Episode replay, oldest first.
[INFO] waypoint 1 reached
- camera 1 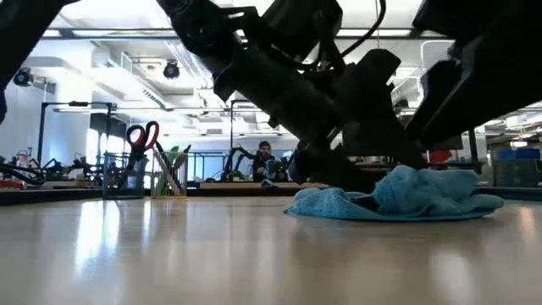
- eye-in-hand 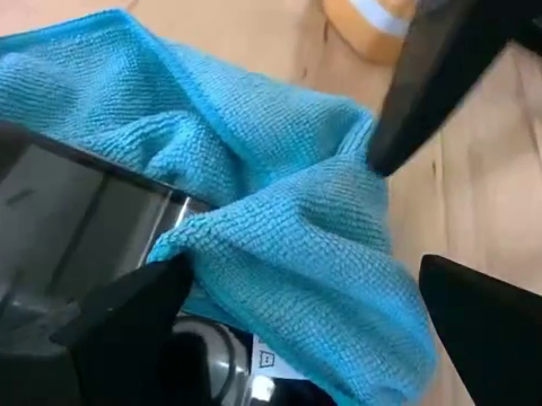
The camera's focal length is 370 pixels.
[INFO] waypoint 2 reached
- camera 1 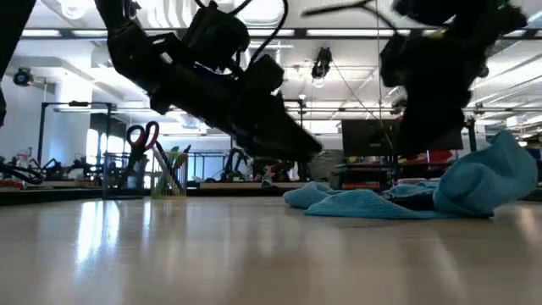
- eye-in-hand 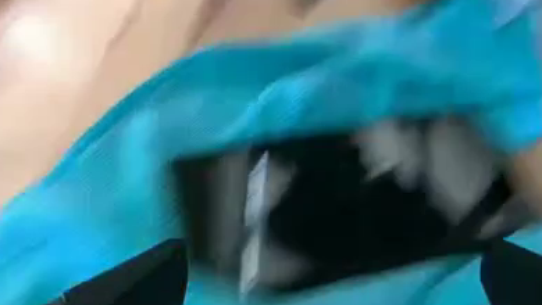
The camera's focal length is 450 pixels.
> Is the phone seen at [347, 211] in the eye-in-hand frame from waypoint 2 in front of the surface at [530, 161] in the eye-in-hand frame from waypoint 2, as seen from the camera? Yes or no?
yes
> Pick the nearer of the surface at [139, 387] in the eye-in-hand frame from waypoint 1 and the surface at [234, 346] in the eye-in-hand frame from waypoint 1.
the surface at [139, 387] in the eye-in-hand frame from waypoint 1
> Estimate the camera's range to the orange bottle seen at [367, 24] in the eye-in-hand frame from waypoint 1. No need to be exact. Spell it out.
twenty-one centimetres
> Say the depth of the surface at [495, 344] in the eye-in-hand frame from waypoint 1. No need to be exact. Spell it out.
eight centimetres
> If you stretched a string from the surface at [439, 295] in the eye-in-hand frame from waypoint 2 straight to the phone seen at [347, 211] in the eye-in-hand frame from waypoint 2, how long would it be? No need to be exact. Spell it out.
five centimetres
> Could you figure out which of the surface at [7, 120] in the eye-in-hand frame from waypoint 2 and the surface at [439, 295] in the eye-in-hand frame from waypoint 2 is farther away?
the surface at [7, 120] in the eye-in-hand frame from waypoint 2
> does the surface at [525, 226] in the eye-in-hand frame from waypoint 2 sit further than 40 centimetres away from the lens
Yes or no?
no
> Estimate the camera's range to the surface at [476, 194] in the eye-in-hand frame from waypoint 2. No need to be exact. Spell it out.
twenty centimetres
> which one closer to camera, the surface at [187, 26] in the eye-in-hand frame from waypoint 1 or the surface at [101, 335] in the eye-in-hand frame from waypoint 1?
the surface at [101, 335] in the eye-in-hand frame from waypoint 1
